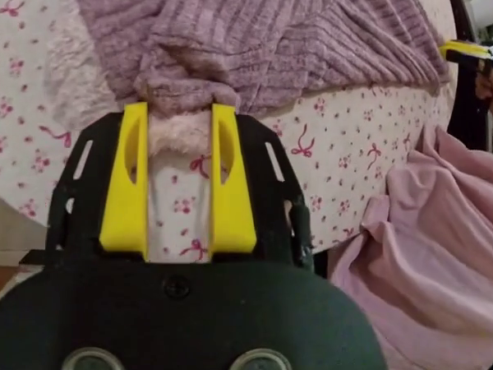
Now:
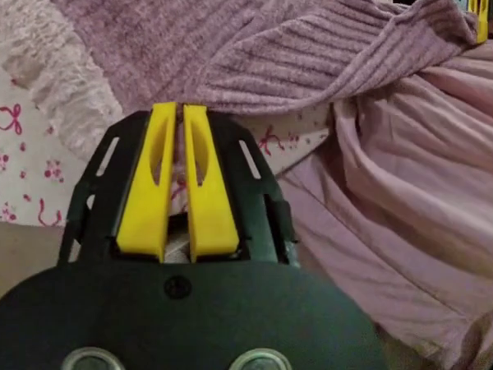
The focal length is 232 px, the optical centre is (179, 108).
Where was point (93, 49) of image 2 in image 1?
moved
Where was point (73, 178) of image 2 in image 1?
hidden
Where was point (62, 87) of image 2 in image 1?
moved
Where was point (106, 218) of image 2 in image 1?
on the gripper
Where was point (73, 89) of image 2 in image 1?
moved
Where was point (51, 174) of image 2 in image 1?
hidden
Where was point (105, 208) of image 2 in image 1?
on the gripper
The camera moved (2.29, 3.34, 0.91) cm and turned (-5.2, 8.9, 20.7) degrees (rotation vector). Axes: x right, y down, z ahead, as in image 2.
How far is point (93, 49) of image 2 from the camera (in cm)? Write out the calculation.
Same point in image 1: it moved, so can't triangulate
Estimated depth: about 18.4 cm
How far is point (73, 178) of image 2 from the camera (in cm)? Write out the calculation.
Same point in image 1: hidden, so can't triangulate
Estimated depth: about 17.1 cm
